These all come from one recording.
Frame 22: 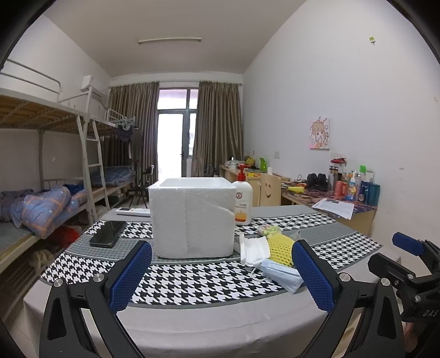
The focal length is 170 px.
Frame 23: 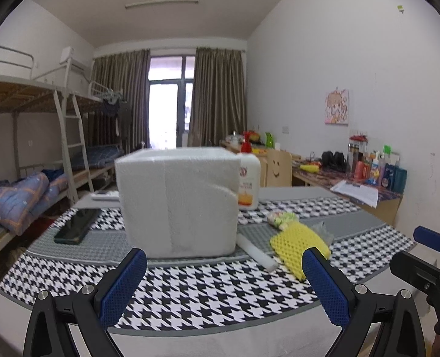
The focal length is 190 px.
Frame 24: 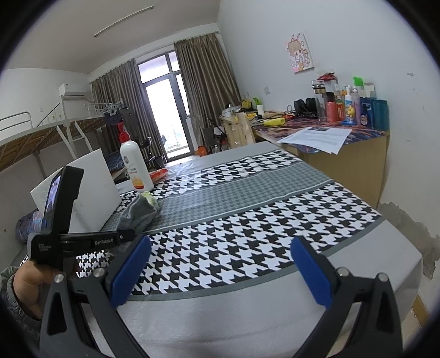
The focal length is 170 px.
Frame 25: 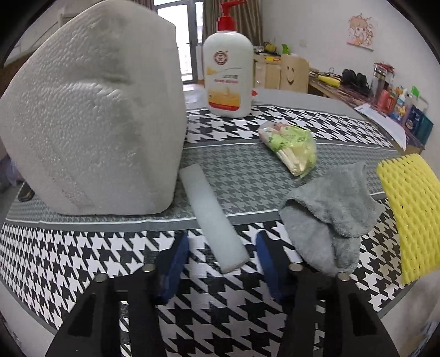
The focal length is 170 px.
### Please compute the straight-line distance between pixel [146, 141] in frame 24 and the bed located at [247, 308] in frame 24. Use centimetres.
297.3

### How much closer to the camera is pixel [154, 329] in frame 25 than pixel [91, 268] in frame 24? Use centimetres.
15.1

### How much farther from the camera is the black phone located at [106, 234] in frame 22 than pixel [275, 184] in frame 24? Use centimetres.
10.3

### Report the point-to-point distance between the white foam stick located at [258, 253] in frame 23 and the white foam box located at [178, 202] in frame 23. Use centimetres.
15.7

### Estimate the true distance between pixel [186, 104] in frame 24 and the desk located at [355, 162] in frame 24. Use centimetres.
368.3

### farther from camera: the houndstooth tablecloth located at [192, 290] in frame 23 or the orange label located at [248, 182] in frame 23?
orange label

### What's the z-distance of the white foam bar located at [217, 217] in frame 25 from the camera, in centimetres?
13.4

